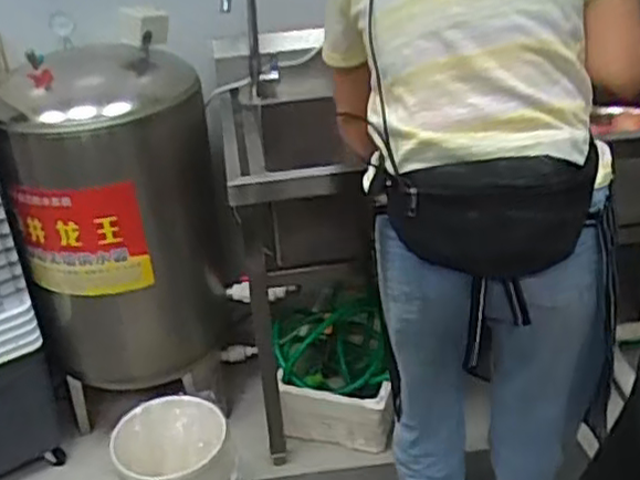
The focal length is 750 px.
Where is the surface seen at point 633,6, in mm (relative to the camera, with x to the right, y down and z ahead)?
(423, -315, 1025)

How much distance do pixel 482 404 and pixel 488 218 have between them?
735 mm

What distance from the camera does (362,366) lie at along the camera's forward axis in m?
1.929

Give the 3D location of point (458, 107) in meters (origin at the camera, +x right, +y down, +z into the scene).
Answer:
(0.173, -0.166, 0.946)

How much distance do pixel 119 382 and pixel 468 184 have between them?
3.779ft

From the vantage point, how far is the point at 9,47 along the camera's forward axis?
191.5 cm

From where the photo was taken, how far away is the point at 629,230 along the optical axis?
143.2 cm

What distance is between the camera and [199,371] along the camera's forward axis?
1.884 m

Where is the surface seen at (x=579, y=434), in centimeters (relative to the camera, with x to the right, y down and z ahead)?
(43.6, 32.6, 127.5)

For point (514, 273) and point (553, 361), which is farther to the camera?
point (553, 361)

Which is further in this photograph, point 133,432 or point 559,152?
point 133,432

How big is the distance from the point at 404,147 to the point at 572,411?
1.826 feet

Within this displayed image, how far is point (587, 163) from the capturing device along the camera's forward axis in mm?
954

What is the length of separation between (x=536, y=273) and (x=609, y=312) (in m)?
0.199

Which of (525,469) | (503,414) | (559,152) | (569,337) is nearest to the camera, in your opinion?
(559,152)

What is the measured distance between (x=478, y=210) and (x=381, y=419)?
0.881 meters

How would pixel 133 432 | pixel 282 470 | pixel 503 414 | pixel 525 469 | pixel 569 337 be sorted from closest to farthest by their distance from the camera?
pixel 569 337
pixel 503 414
pixel 525 469
pixel 133 432
pixel 282 470

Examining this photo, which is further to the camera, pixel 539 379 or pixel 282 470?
pixel 282 470

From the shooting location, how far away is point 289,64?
5.346 ft

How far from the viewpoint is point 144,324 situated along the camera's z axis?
5.513 feet

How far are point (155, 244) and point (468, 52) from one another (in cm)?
90.0

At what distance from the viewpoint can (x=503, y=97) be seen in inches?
36.61

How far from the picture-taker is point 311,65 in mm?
1549
